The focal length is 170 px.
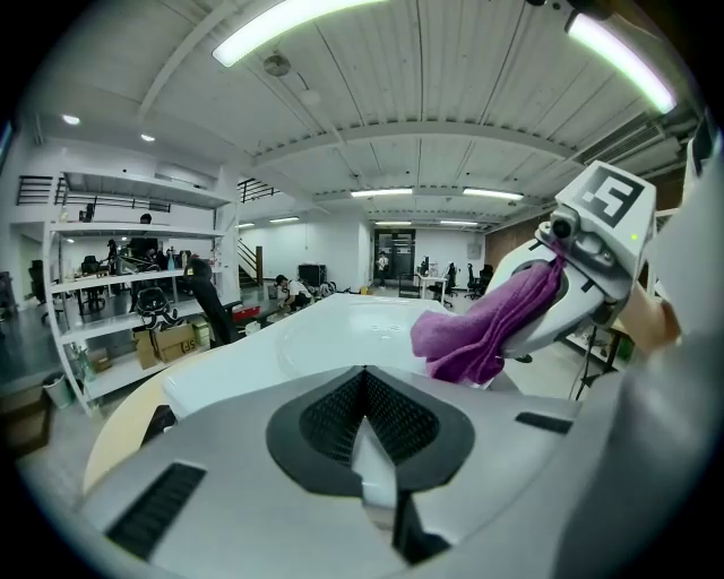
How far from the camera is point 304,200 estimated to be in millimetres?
3979

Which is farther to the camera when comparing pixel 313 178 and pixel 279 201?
pixel 279 201

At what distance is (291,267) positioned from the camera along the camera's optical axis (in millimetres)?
5319

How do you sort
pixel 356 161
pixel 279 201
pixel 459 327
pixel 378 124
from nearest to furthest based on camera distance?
pixel 459 327 < pixel 378 124 < pixel 356 161 < pixel 279 201

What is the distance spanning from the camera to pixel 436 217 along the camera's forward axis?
483.3 cm

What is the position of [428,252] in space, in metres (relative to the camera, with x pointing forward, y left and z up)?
(5.198, -2.083, 0.997)

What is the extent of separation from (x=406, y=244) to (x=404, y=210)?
107.7 centimetres

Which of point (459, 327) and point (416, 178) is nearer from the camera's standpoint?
point (459, 327)

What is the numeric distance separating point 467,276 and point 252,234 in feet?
24.813

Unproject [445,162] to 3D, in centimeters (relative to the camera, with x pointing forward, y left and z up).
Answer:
(245.3, -144.3, 213.7)

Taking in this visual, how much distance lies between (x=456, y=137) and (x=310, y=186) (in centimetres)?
325.2

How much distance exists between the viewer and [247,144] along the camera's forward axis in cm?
188.7

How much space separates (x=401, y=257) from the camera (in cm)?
521.7

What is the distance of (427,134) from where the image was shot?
159.5 cm

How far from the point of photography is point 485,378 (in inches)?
4.00

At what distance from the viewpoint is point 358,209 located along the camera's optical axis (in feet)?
15.230

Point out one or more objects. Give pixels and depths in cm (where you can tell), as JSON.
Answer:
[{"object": "cloth", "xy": [480, 328], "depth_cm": 10.6}, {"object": "plate", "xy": [345, 328]}]

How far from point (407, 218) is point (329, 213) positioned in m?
2.354
